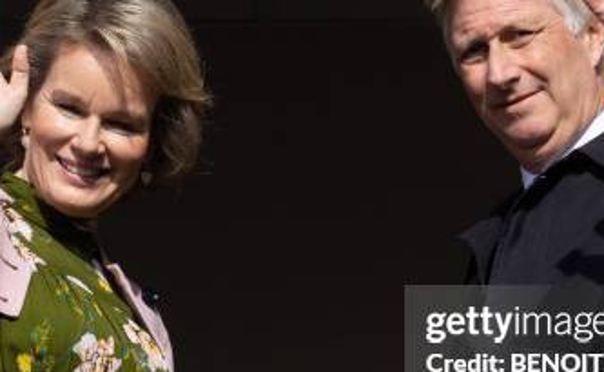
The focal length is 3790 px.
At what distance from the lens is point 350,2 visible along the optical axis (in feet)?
38.6

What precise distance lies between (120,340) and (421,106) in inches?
302

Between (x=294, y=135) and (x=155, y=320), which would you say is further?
(x=294, y=135)

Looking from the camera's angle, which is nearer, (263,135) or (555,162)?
(555,162)

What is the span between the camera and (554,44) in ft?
19.4

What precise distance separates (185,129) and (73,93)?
18.3 inches

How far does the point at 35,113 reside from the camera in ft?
19.8

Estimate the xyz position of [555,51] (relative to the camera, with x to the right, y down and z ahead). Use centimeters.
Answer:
(40, -21, 590)

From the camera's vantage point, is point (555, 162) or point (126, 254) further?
point (126, 254)

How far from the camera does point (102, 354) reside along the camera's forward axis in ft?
18.9

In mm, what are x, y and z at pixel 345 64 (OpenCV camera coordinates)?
(155, -432, 13497)

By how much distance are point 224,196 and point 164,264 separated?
1.09 ft

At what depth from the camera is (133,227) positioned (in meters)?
13.5

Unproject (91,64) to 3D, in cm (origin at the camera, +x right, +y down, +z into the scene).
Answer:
(-33, -19, 603)

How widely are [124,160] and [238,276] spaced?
7.44 m

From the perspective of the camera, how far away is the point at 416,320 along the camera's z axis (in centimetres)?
696

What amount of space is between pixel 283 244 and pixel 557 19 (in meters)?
7.61

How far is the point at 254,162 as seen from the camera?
13642 mm

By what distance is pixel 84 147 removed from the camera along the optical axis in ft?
19.6

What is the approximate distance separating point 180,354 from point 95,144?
7512 mm

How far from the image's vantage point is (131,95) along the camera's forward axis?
239 inches
